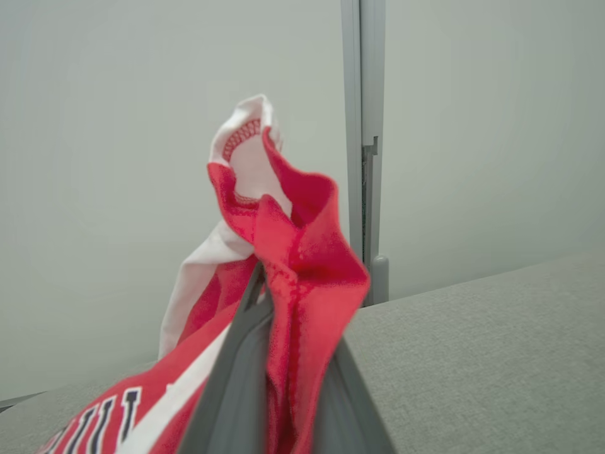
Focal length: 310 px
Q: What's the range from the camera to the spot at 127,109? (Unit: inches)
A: 18.8
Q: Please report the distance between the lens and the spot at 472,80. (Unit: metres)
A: 0.588
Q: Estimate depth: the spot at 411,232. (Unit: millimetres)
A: 706
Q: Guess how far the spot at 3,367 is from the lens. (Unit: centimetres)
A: 61.0
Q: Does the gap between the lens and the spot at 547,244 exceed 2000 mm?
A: No
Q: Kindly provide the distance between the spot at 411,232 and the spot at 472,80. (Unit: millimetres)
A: 315
